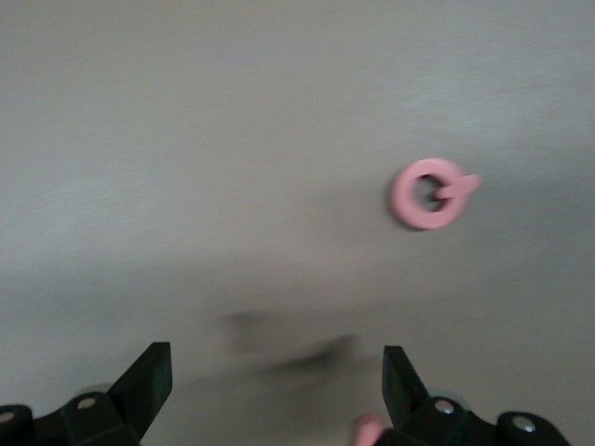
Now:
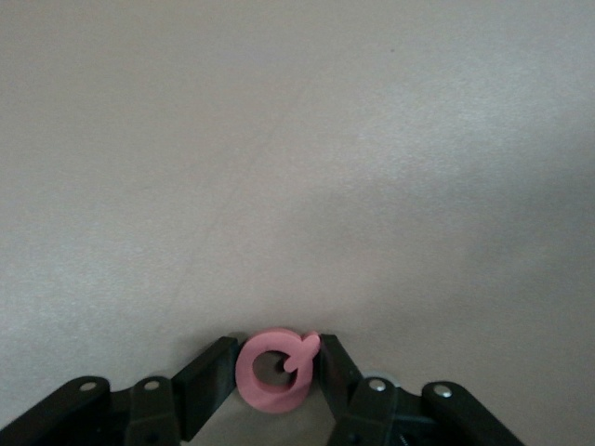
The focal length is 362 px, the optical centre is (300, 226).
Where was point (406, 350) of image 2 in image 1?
[539, 201]
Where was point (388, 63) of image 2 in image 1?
out of view
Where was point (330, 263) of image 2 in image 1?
[489, 112]
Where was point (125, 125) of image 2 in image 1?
out of view
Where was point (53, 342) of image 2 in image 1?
[234, 139]
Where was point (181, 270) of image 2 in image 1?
[357, 95]
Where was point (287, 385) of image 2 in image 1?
[434, 210]
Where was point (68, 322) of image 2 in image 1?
[249, 124]
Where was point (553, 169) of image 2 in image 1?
out of view
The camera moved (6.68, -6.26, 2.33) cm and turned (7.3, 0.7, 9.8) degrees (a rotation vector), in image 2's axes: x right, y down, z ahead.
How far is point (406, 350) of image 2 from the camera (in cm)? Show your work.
In image 1: (539, 201)
Lens distortion: small
Without the rotation = (539, 201) rotated by (-7.3, -0.7, -9.8) degrees = (527, 208)
Shift in y = 208 - 350 = -142 px
Pixels from centre = 208 - 226 = -18 px
Depth = (focal length * move down - pixels from centre * move ahead) / shift = (362 * (-6.26) - (-18) * 2.33) / (-142) = (-2266.12 - (-41.94)) / (-142) = -2224.18 / (-142) = 15.7 cm
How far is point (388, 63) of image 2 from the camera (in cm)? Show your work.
In image 1: out of view, so can't triangulate
Depth by eye ~ 16.1 cm
